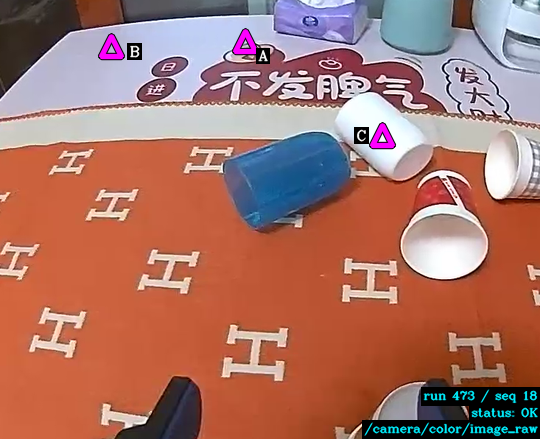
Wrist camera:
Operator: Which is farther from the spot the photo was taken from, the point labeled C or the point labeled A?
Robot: the point labeled A
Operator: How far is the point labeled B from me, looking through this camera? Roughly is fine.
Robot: 742 mm
